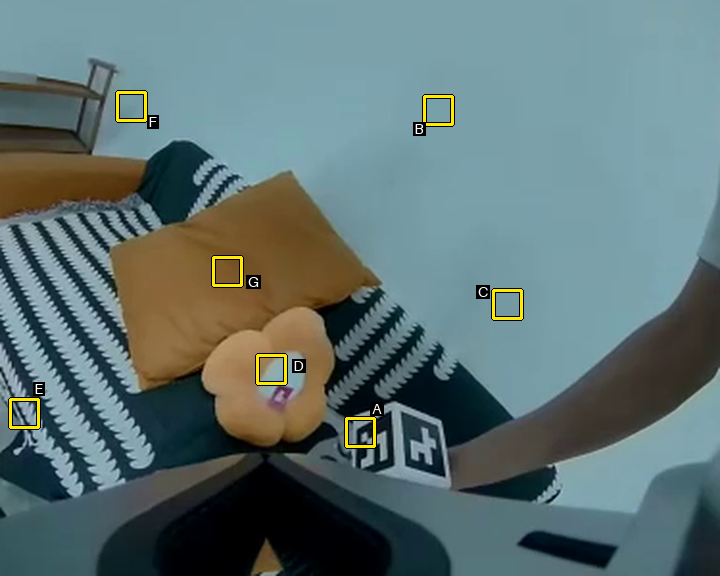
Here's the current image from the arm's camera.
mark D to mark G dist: 20.7cm.
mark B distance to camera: 62.9cm.
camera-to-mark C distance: 67.4cm.
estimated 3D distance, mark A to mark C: 54.0cm.
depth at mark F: 85.0cm.
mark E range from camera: 24.8cm.
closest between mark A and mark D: Mark A.
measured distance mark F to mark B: 114.6cm.
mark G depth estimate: 51.9cm.
